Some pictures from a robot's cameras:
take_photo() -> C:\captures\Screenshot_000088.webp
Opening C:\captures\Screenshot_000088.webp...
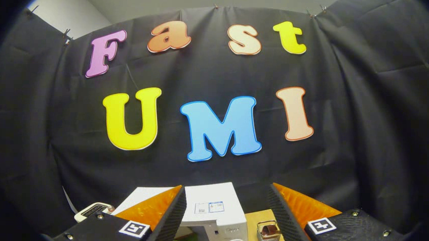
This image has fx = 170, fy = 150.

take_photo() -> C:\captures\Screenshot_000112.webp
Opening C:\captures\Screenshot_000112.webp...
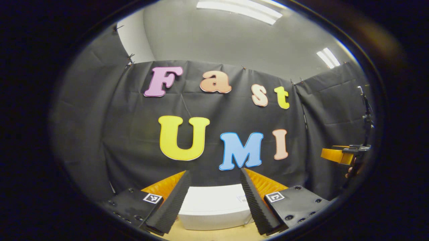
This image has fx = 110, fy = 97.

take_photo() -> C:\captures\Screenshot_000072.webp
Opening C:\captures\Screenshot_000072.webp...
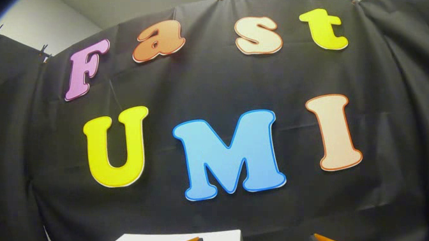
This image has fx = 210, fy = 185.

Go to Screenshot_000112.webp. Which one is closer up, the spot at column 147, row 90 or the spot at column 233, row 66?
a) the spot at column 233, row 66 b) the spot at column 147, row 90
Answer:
b
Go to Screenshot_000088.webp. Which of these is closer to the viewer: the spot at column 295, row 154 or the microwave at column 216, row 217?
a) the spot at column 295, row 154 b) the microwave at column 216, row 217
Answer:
b
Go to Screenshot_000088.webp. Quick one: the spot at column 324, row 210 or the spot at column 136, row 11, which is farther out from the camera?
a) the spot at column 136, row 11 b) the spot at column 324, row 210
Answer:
a
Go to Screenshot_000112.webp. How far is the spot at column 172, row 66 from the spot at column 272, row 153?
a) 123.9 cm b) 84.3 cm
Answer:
a
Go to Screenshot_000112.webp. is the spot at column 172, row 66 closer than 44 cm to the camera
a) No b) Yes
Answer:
a
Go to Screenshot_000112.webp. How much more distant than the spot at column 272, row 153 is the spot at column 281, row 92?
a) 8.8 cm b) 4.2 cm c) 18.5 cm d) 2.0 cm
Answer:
c
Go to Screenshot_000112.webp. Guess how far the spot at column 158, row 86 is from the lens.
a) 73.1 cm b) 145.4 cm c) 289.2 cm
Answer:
a
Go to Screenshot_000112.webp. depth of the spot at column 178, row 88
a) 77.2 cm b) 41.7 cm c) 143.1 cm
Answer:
a
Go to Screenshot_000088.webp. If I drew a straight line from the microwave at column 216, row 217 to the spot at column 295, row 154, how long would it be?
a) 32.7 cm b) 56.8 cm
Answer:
b
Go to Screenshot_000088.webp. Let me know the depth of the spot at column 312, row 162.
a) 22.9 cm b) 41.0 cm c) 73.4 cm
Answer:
c
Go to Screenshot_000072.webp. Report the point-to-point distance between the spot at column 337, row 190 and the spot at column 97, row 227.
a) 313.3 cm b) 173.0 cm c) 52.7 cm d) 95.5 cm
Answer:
d
